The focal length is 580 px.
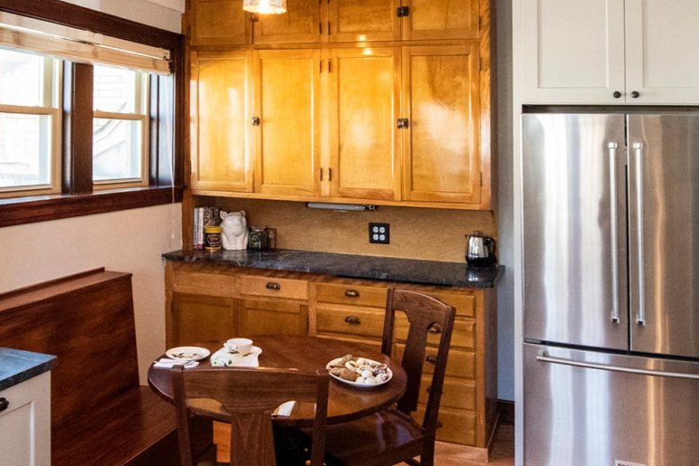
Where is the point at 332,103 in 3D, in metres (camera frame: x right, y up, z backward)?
(-0.07, 0.76, -3.37)

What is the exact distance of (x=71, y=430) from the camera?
2.79 meters

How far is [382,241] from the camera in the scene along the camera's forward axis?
12.1ft

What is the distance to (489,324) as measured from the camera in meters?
3.08

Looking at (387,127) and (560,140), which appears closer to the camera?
(560,140)

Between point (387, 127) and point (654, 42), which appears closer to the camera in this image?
point (654, 42)

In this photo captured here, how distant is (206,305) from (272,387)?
2.11 meters

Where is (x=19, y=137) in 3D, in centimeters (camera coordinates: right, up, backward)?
(-155, 48, -308)

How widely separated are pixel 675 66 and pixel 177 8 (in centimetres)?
294

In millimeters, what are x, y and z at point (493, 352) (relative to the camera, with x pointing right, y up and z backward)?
(826, -664, -3180)

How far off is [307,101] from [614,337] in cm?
214

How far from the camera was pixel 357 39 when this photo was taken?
129 inches

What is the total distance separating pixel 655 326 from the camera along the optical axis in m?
2.44

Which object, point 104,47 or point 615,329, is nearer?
point 615,329

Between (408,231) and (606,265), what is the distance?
1380mm

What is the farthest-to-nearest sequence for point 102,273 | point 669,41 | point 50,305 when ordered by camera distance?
point 102,273 → point 50,305 → point 669,41

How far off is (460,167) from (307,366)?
4.56 ft

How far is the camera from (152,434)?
2.73 metres

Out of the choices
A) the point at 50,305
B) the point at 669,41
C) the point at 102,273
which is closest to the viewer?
the point at 669,41

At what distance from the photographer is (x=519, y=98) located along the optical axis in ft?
8.89

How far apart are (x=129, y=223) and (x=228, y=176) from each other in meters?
0.61

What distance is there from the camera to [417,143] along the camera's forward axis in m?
3.18

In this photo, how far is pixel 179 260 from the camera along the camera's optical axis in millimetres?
3760
